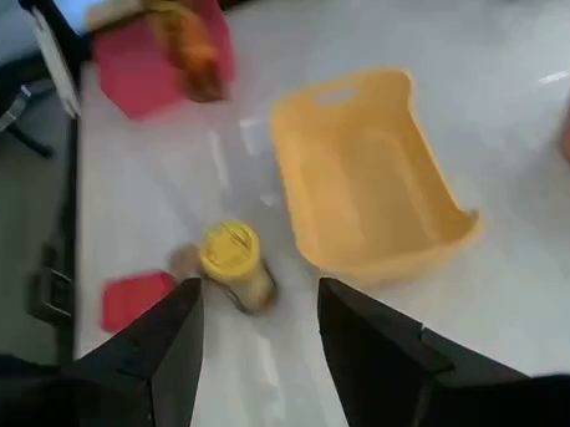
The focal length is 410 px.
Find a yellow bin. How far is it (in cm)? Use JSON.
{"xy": [382, 224], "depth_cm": 40.3}
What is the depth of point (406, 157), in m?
0.424
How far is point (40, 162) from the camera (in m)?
1.893
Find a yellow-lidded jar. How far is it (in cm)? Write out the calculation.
Position in the image: (229, 253)
Edges: (221, 283), (259, 245)
Span in pixels = sqrt((259 - 221)**2 + (283 - 245)**2) = 54 px
Actual span ~ 4.1 cm
Depth = focal length * actual span / span in pixels = 410 * 4.1 / 54 = 31.1 cm
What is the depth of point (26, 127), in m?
2.056
